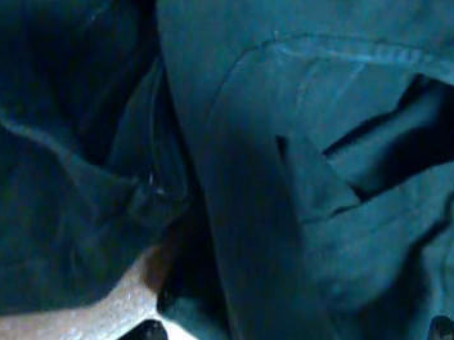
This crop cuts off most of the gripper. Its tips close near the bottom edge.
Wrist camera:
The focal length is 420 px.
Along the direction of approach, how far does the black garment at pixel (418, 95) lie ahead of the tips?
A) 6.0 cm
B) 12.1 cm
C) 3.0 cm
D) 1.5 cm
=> B
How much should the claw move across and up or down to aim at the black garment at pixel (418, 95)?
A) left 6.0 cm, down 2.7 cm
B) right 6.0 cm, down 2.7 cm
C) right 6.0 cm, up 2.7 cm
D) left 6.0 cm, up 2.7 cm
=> C
